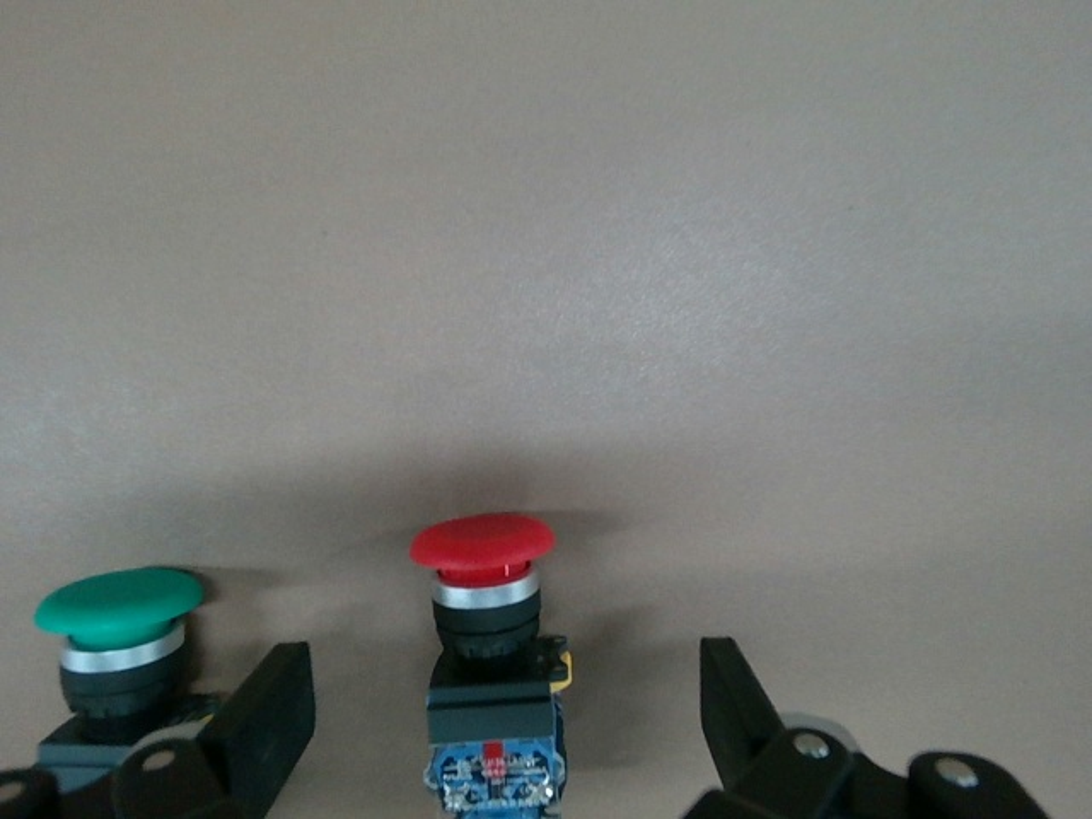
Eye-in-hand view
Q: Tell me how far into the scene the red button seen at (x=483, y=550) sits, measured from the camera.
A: 0.175 m
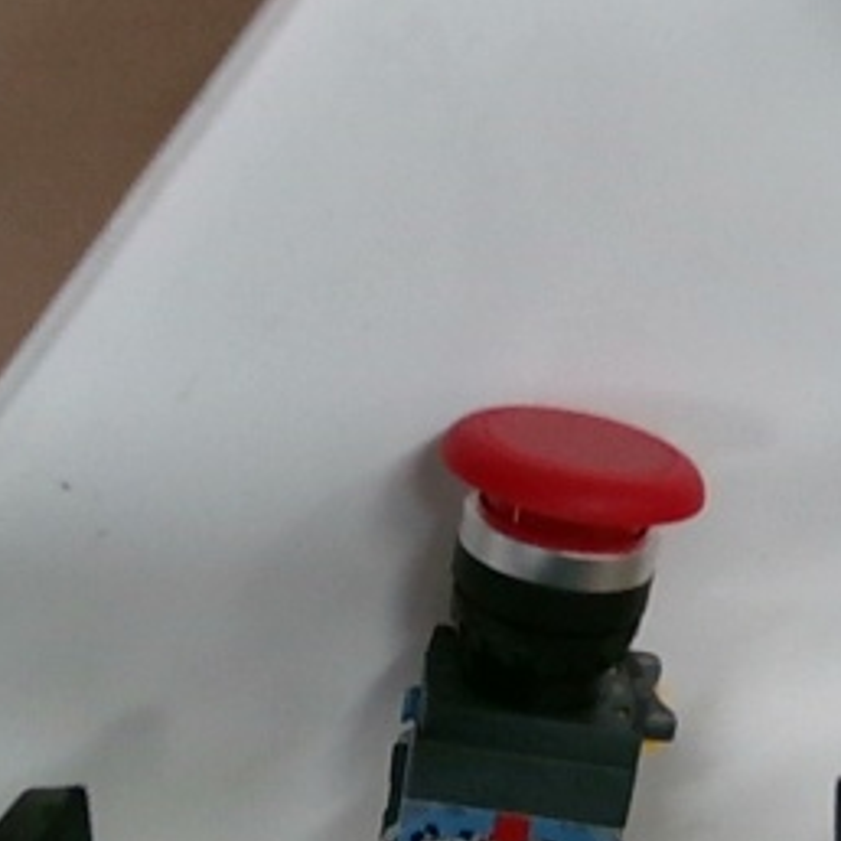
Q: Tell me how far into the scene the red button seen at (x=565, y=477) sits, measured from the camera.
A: 0.182 m
